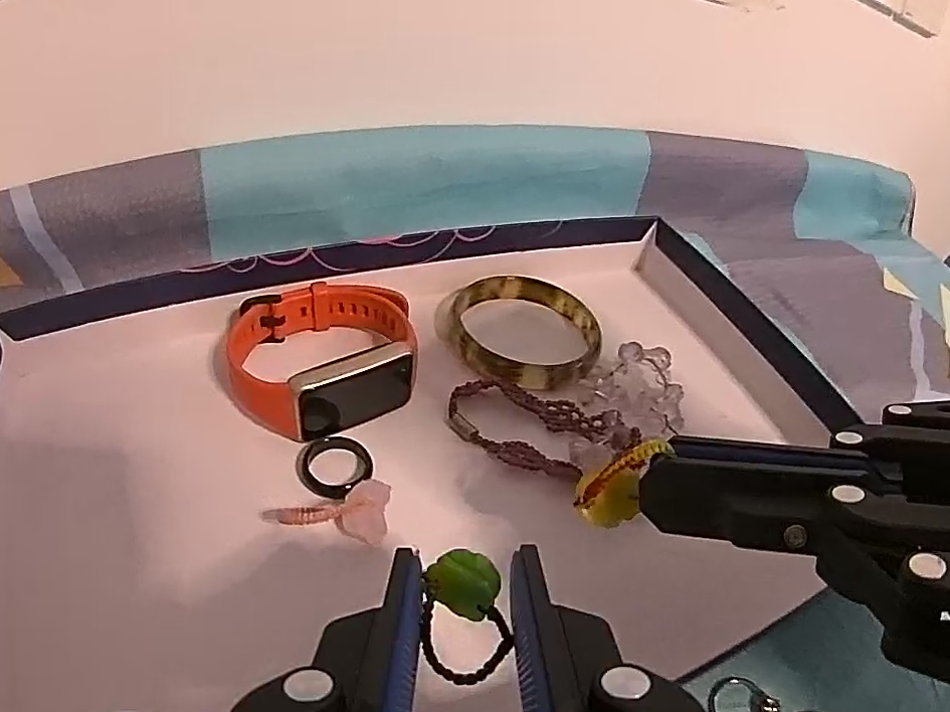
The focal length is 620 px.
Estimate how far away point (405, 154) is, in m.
0.287
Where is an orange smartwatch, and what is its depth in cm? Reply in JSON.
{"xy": [333, 397], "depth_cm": 18.9}
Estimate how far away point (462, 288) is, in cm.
25.0
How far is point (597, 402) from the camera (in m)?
0.223
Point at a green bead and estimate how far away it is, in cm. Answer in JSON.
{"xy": [460, 578], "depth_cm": 12.1}
